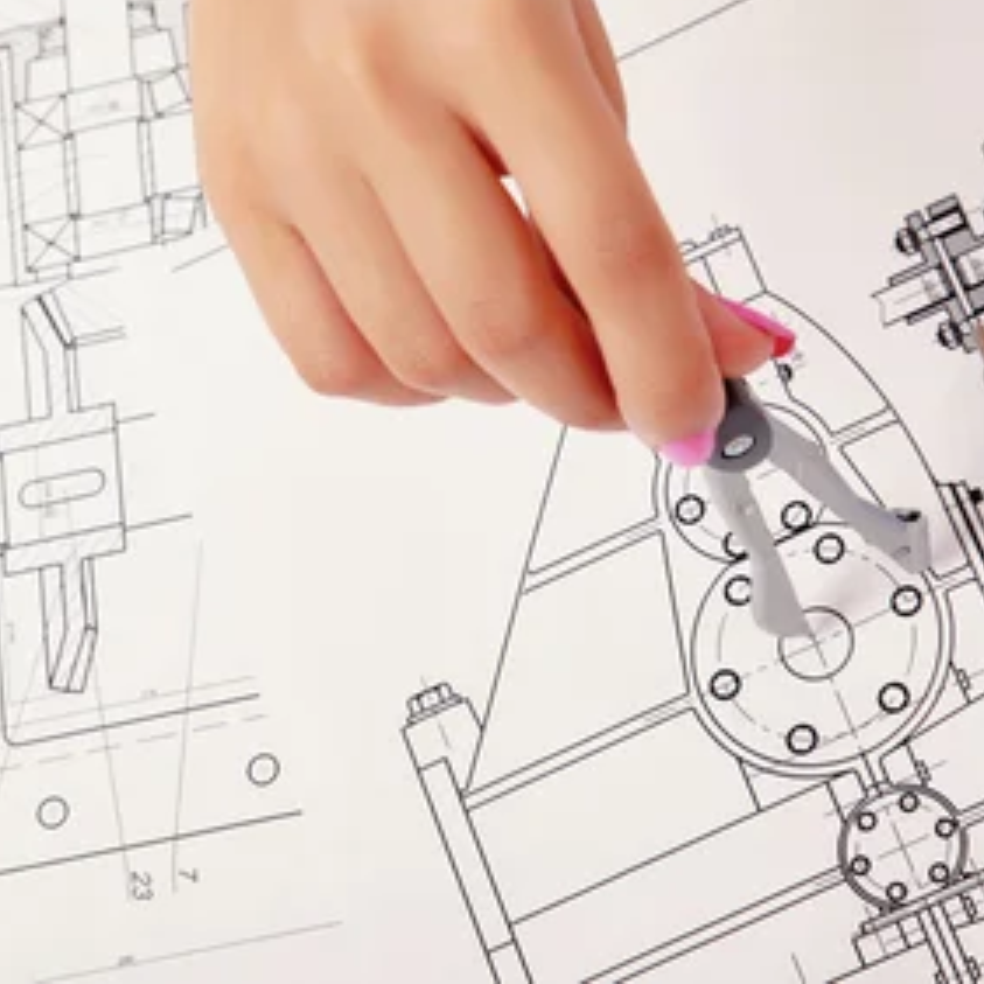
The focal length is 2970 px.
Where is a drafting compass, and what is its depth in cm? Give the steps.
Location: (817, 481)
Opposite edges: (719, 428), (912, 572)
Size in the image = √((912 - 719)² + (572 - 428)²) = 241 px
True size ≈ 5.0 cm
Distance = focal length × true size / size in the image = 2970 × 5.0 / 241 = 61.6 cm
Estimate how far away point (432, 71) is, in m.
0.546
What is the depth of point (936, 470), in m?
0.652
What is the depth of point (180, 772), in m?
0.667
